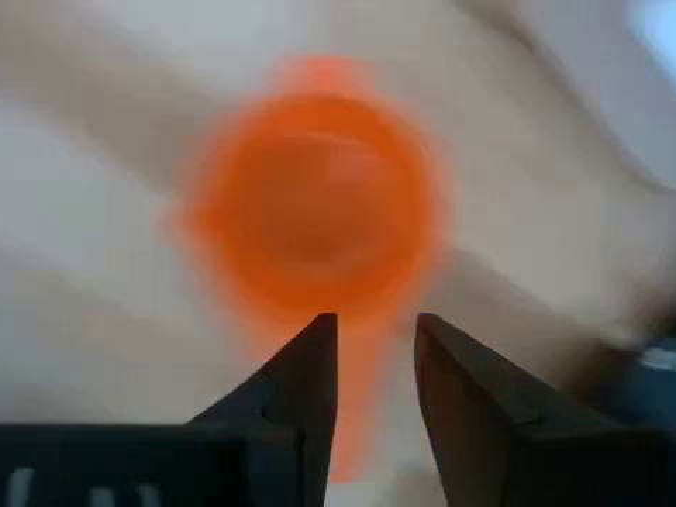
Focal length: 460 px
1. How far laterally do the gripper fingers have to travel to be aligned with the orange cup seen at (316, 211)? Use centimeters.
left by 1.8
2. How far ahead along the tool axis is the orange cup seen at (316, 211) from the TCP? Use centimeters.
7.1
